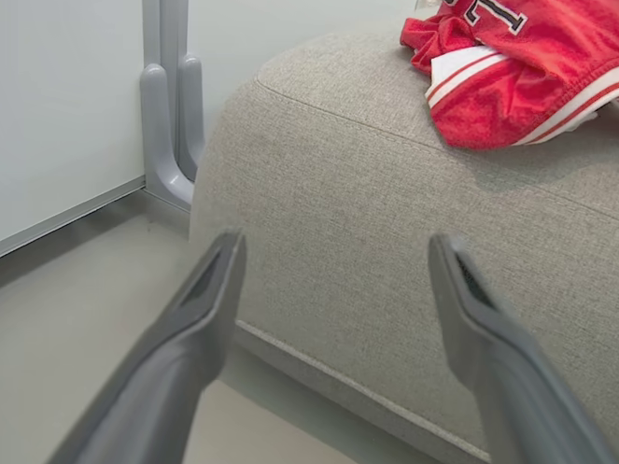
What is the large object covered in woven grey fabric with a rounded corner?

It appears to be an upholstered piece of furniture, such as a sofa or an ottoman.

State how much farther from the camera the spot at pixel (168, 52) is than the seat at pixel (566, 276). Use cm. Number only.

32.8

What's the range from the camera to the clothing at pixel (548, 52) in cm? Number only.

26.3

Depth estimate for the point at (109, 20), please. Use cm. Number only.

50.5

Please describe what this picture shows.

The picture shows a red garment with white trim lying on a grey upholstered piece of furniture beside a white panel, with two grey gripper fingers in the foreground.

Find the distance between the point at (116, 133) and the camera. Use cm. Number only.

58.1

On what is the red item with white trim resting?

On the grey upholstered furniture.

